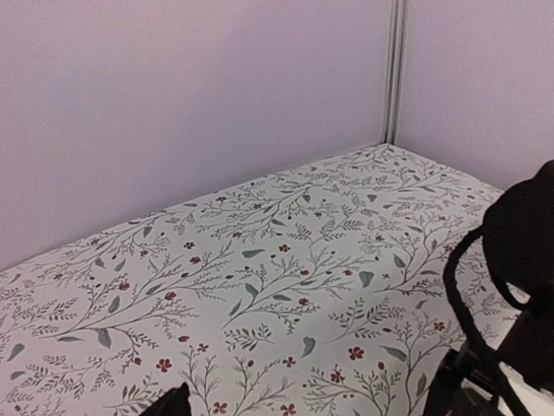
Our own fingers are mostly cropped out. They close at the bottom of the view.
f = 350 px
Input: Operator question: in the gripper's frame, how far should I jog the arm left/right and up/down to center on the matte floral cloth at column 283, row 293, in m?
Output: Move the gripper 0.046 meters to the left and 0.154 meters down.
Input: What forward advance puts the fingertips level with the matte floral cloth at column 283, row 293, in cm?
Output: The matte floral cloth at column 283, row 293 is 27.8 centimeters ahead.
